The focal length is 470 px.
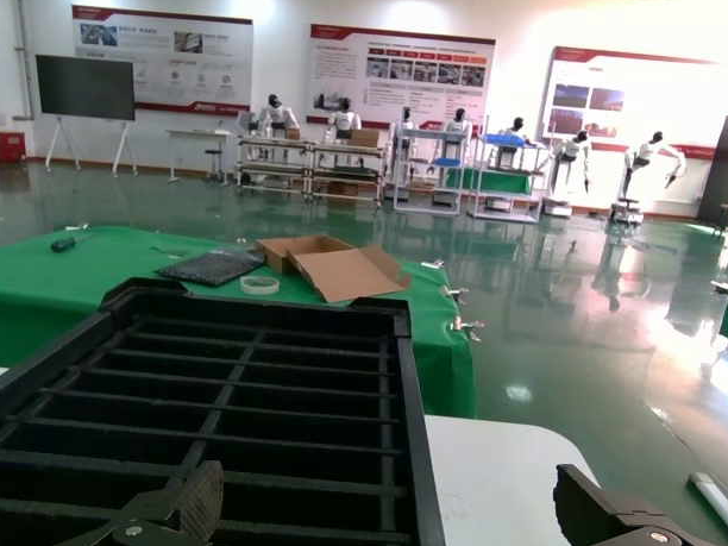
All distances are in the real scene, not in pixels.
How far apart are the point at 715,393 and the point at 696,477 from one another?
1.055 meters

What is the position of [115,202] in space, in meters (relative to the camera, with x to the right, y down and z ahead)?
(-2.904, -0.822, 5.407)

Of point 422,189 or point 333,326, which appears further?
point 422,189

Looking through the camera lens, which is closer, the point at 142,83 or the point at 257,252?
the point at 257,252

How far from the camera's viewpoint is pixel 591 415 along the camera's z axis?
8.152 ft

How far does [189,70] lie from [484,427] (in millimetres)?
8094

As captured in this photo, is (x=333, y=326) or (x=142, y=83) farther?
(x=142, y=83)

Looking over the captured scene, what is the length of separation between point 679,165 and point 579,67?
202.7cm

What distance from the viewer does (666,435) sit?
2.375 meters

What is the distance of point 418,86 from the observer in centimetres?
726.3

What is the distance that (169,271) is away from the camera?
1126 millimetres

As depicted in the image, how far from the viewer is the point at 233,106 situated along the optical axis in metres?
7.456

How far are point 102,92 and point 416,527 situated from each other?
8.118 metres

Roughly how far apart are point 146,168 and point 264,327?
8.126m

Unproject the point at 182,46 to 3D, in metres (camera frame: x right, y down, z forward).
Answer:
(-2.849, -3.551, 7.257)

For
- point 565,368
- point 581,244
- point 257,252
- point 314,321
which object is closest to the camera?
point 314,321

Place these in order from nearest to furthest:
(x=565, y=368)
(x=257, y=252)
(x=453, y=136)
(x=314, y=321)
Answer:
(x=314, y=321), (x=257, y=252), (x=565, y=368), (x=453, y=136)

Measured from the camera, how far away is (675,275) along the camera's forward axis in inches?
199.17

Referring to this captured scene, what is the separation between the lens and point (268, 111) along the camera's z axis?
22.884 feet

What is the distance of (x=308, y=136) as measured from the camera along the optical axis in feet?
24.931

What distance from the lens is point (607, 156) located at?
7.028 metres

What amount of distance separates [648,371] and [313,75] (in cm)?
633.2

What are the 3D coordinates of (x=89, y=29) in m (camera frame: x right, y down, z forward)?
(-4.236, -3.769, 7.106)
